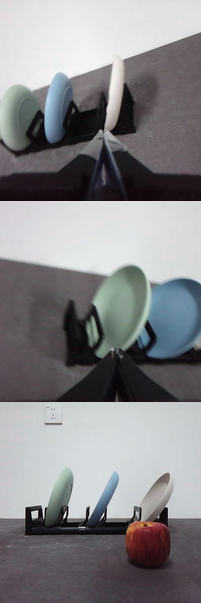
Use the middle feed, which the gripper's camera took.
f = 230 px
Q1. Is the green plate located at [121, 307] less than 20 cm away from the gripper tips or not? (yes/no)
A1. No.

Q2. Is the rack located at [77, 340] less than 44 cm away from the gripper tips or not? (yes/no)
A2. Yes.

